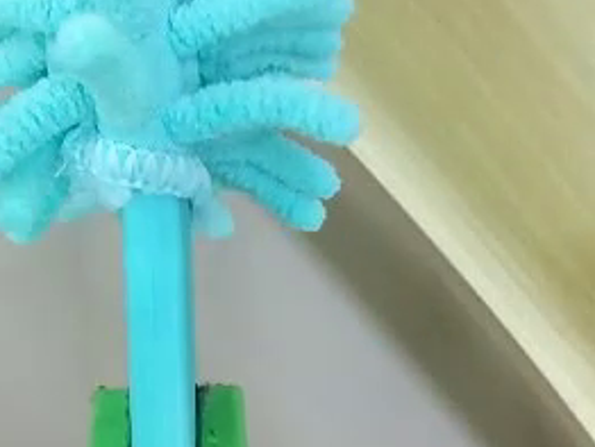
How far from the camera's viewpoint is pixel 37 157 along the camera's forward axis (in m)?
0.113

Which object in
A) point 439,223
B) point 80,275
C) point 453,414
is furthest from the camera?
point 453,414

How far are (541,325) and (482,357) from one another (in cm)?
17.3

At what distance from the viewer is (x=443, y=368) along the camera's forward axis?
16.08 inches

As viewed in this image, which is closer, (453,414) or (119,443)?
(119,443)

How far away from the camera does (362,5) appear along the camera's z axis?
25.0 centimetres

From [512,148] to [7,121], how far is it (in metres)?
0.182

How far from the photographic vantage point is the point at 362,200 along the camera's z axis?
16.21 inches

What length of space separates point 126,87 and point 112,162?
0.035 ft

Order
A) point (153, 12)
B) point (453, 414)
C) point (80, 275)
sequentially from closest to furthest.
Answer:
1. point (153, 12)
2. point (80, 275)
3. point (453, 414)

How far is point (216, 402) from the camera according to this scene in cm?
13.1

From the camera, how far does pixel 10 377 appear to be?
1.181 feet

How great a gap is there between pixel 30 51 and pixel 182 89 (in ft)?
0.076

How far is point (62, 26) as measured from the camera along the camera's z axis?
9.7 cm

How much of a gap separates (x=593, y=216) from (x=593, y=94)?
4.2cm

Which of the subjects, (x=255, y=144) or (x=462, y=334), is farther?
(x=462, y=334)

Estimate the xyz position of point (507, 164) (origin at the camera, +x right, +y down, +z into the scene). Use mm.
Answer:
(67, -18, 252)

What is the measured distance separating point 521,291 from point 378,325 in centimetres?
16.3

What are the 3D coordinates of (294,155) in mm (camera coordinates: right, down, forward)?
(0, -10, 126)

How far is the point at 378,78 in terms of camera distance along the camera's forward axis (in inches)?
9.71

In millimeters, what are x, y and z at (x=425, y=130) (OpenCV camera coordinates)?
(40, -28, 247)

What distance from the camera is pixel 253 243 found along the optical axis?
1.298 feet

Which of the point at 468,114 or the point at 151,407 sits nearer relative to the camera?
the point at 151,407
